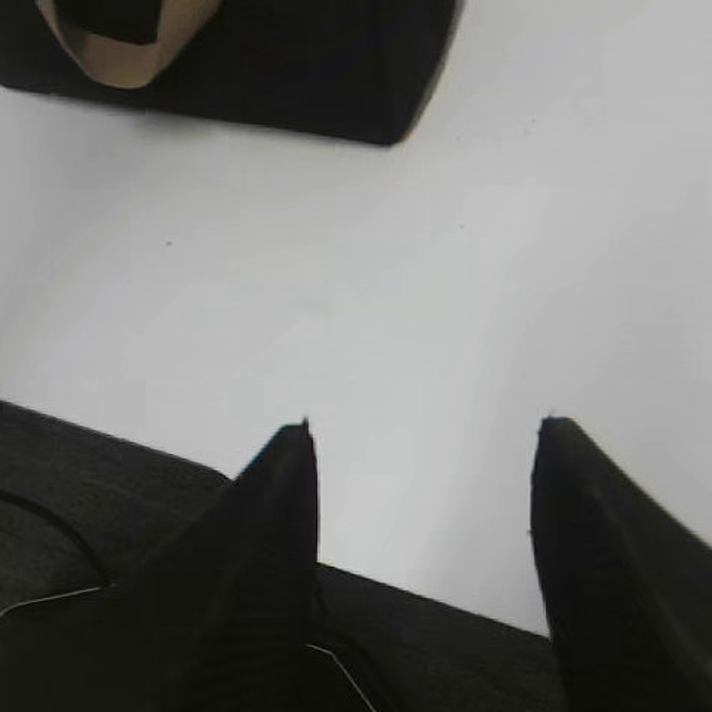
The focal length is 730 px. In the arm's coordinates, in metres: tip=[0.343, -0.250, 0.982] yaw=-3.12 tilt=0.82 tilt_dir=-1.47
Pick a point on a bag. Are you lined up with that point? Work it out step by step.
Bag: at (122, 43)
Where the gripper would land, going straight down: (458, 567)
Offset right in the picture: about -0.150 m
Offset up in the picture: about 0.236 m
Picture right, in the arm's axes = (cos(yaw), sin(yaw)) = (cos(-3.12), sin(-3.12)) = (-1.000, -0.022)
Picture up, in the arm's axes = (-sin(yaw), cos(yaw)) = (0.022, -1.000)
Move = offset right * picture right + offset up * picture up = -0.150 * (-1.000, -0.022) + 0.236 * (0.022, -1.000) = (0.155, -0.233) m
Target = tip + move = (0.343, -0.250) + (0.155, -0.233) = (0.498, -0.483) m
Distance to move = sqrt(0.155^2 + (-0.233)^2) = 0.280 m
Lined up (within 0.02 m)? 0.280 >= 0.02, so no
